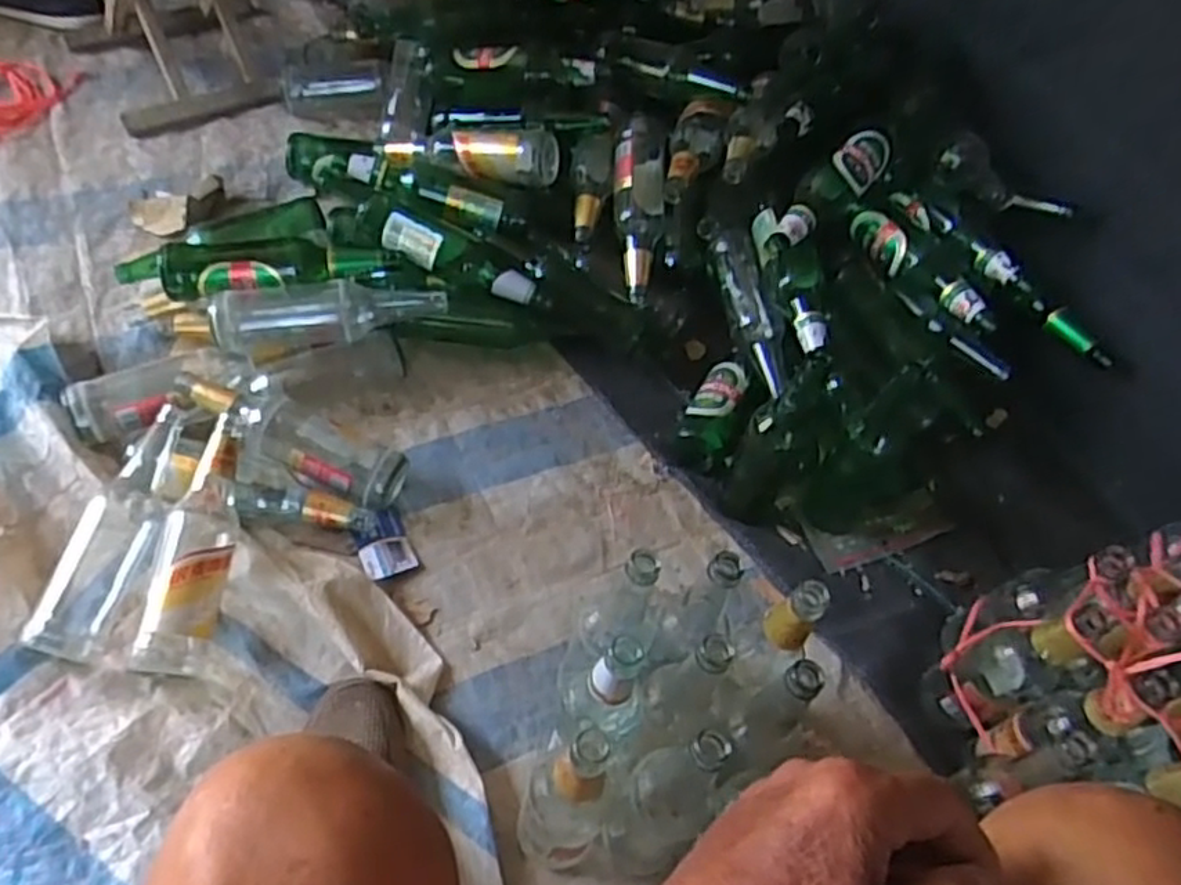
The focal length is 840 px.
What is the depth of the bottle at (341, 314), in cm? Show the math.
Edges: (210, 327), (448, 303)
True size ≈ 28.7 cm
Size in the image = √((448 − 210)² + (327 − 303)²) = 239 px
Depth = focal length × true size / size in the image = 840 × 28.7 / 239 = 100.9 cm
